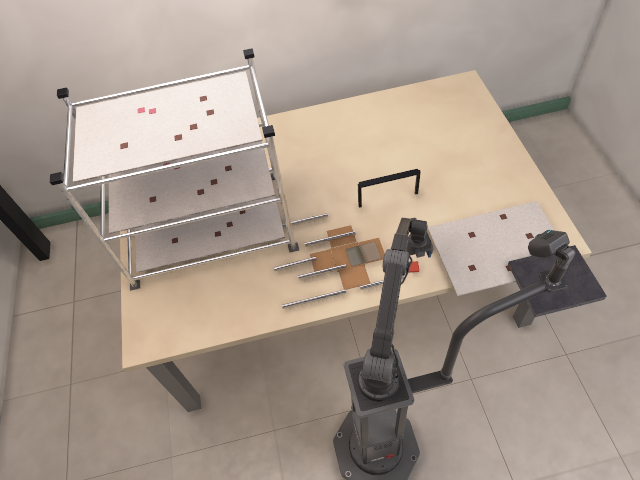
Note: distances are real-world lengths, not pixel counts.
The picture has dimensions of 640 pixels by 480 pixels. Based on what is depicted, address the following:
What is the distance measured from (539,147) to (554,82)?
0.435 m

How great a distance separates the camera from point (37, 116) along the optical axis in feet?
9.162

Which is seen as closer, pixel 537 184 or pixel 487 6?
pixel 537 184

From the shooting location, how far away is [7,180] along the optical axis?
10.122 ft

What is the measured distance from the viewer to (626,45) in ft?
9.706

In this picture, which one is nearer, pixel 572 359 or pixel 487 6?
pixel 572 359

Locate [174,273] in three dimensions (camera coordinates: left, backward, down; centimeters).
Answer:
(61.3, -224.8, 14.1)

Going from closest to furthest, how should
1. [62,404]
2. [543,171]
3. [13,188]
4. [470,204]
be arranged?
[470,204] → [62,404] → [13,188] → [543,171]

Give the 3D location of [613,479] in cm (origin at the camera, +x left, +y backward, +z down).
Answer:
(-128.9, -234.3, 105.2)

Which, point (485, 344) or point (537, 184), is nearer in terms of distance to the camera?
point (537, 184)

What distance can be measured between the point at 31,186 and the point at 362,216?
2.078m

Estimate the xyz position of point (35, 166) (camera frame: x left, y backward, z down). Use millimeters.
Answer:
(1626, -3051, -420)

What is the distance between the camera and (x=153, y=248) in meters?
2.261

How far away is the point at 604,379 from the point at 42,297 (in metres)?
3.062

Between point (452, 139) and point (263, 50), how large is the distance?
108.4 cm

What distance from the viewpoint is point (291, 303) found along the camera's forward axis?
6.902 ft

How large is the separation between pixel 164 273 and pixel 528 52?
248.7 centimetres

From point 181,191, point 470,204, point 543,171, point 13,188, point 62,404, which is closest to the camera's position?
point 181,191

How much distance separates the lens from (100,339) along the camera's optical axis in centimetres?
292.6

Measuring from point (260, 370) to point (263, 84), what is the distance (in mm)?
1549

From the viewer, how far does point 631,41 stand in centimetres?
291.4

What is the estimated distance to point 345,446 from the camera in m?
2.465

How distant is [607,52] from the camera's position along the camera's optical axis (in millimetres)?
3125
